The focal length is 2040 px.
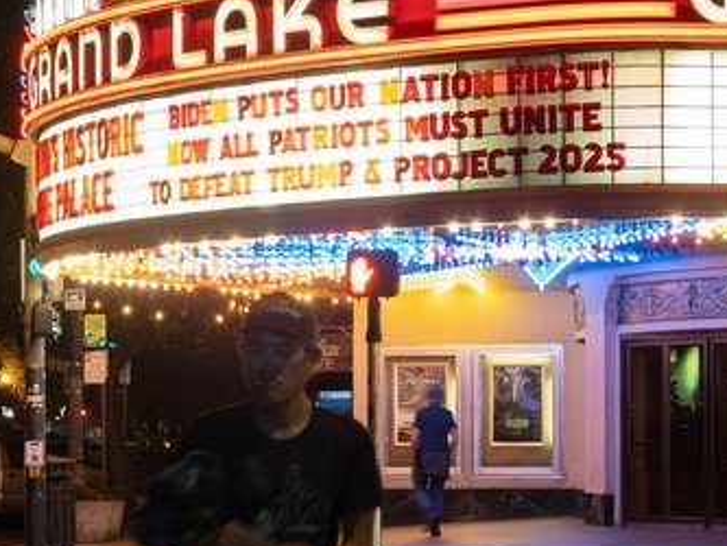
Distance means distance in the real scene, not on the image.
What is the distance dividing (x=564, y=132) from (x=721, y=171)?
1574 mm

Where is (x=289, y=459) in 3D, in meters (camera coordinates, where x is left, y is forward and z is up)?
(0.21, 5.75, -0.53)

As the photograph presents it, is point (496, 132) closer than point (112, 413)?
Yes

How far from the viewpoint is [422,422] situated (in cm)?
2619

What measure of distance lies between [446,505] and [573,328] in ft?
10.4

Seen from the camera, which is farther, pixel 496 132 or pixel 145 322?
pixel 145 322

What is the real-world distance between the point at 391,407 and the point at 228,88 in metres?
9.19

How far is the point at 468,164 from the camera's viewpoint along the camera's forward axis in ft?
67.5

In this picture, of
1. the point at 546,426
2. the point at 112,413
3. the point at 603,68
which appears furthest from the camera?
the point at 112,413

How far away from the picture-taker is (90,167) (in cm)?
2410

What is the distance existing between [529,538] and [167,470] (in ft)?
67.3

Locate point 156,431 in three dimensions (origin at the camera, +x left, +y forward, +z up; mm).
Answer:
(5874, 57456, -4480)

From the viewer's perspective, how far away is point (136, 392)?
170 ft

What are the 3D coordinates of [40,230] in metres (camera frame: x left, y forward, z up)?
(4.08, 25.67, 0.54)

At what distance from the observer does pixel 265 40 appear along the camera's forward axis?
21782mm

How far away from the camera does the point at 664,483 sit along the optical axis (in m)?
26.7

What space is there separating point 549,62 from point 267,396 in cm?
1478

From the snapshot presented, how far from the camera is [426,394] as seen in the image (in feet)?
88.3

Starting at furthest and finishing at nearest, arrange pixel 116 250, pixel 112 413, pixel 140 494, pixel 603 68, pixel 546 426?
pixel 112 413 → pixel 546 426 → pixel 116 250 → pixel 603 68 → pixel 140 494

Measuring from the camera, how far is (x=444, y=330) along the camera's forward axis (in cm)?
2986

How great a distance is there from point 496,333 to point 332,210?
875 centimetres

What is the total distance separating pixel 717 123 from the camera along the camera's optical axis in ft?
66.3
